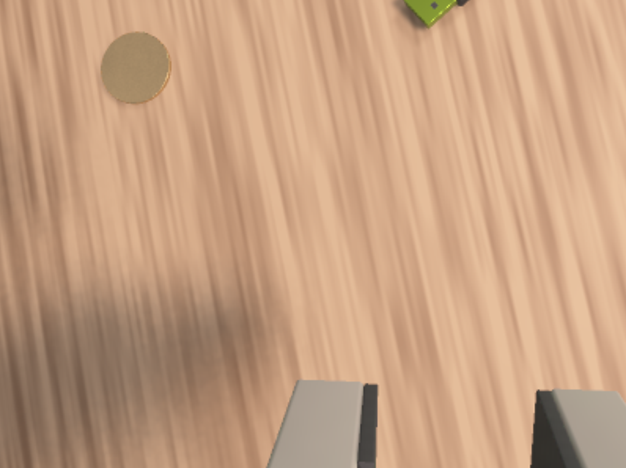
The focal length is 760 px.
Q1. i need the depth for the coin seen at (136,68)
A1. 25.7 cm

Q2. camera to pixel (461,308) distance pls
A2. 23.3 cm

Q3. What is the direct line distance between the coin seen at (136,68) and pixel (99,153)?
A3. 3.1 cm

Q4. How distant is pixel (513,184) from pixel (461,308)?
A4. 4.1 cm

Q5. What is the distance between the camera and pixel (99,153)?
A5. 26.1 cm

